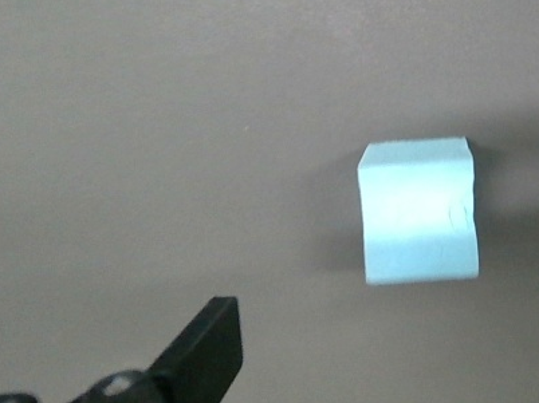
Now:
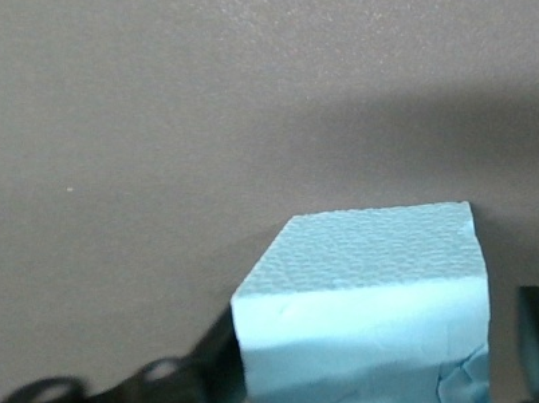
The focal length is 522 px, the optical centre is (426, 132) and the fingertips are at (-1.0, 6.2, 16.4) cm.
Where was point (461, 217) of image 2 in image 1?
[466, 145]
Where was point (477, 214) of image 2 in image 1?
[472, 143]
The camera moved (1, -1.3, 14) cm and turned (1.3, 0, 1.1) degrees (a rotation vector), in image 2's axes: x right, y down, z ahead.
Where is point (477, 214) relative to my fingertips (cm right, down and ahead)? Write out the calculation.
In image 1: (472, 143)
Lens distortion: small
Corrected for the turn = (472, 143) rotated by (-1.3, 0, -1.1) degrees = (472, 154)
Parallax in y = 154 - 214 = -60 px
Pixels from centre = 154 - 132 = 22 px
Depth = (focal length * move down - pixels from centre * move ahead) / parallax = (522 * (-1.3) - 22 * 14) / (-60) = (-678.6 - 308) / (-60) = -986.6 / (-60) = 16.4 cm
Right of the camera = (x - centre x) * depth / focal length = (477 - 426) * 16.4 / 522 = 1.6 cm
Down from the camera = (y - centre y) * depth / focal length = (214 - 132) * 16.4 / 522 = 2.6 cm
From the fingertips = (right, down, depth) - fingertips = (1.6, 2.6, 16.4) - (-1.0, 6.2, 16.4) = (2.6, -3.6, 0.0) cm
Would the fingertips close on that exact spot? no
